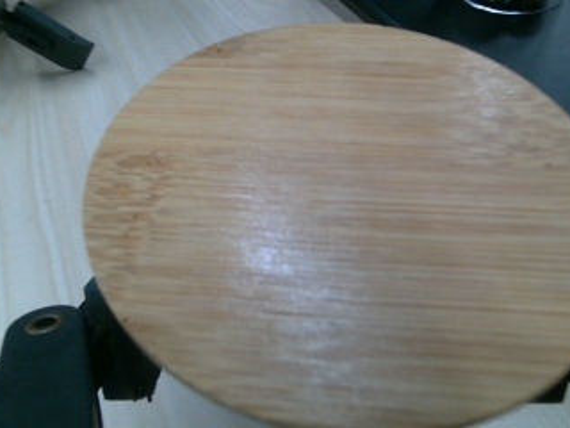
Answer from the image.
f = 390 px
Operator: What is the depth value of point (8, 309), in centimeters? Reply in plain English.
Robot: The estimated depth of point (8, 309) from the camera is 14.8 cm.
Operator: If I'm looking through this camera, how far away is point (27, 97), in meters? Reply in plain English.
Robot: In camera coordinates, point (27, 97) has a depth of 0.223 m.
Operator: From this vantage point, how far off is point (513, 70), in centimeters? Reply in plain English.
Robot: The range from the camera to point (513, 70) is 19.6 cm.
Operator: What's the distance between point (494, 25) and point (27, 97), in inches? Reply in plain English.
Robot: The distance of point (494, 25) from point (27, 97) is about 10.7 in.
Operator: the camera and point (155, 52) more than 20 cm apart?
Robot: yes
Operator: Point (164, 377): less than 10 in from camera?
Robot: yes
